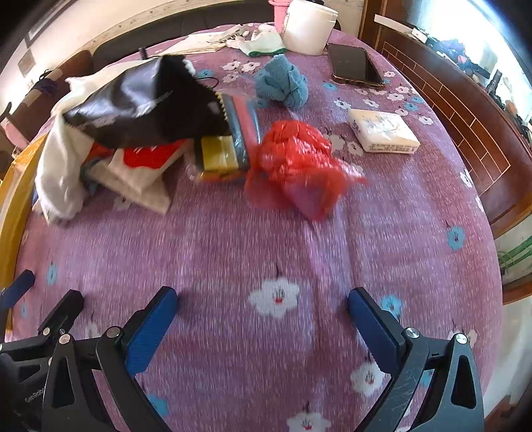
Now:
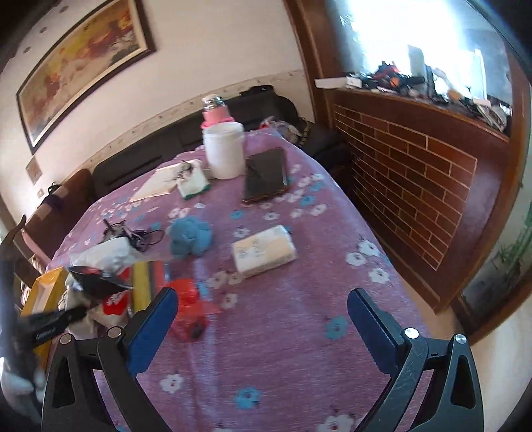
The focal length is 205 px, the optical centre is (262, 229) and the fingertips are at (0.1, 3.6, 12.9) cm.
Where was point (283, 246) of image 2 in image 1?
[409, 135]
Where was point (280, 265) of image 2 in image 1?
[401, 153]
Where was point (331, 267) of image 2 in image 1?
[449, 176]
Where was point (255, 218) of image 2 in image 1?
[354, 98]
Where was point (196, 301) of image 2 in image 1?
[328, 154]
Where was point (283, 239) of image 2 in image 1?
[407, 129]
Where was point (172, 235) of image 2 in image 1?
[266, 72]
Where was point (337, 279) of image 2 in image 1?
[455, 190]
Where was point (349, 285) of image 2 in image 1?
[466, 201]
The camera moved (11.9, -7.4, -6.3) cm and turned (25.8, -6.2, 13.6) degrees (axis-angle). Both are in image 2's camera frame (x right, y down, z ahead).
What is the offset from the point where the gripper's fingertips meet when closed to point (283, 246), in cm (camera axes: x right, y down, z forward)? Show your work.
Same point in image 1: (409, 135)
Lens distortion: too large to triangulate
Estimated depth: about 22.6 cm
Right of the camera = (x - centre x) * depth / focal length = (283 - 262) * 22.6 / 205 = 2.3 cm
Down from the camera = (y - centre y) * depth / focal length = (246 - 229) * 22.6 / 205 = 1.9 cm
From the fingertips = (right, down, depth) - fingertips = (2.3, 1.9, 22.6) - (0.1, 3.6, 12.9) = (2.2, -1.7, 9.7) cm
Is that point where the fingertips would close? no
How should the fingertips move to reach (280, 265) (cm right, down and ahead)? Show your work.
Same point in image 1: (401, 153)
Lens distortion: too large to triangulate
Estimated depth: about 22.6 cm
Right of the camera = (x - centre x) * depth / focal length = (280 - 262) * 22.6 / 205 = 2.0 cm
Down from the camera = (y - centre y) * depth / focal length = (265 - 229) * 22.6 / 205 = 4.0 cm
From the fingertips = (right, down, depth) - fingertips = (2.0, 4.0, 22.6) - (0.1, 3.6, 12.9) = (1.9, 0.4, 9.7) cm
Is that point where the fingertips would close? no
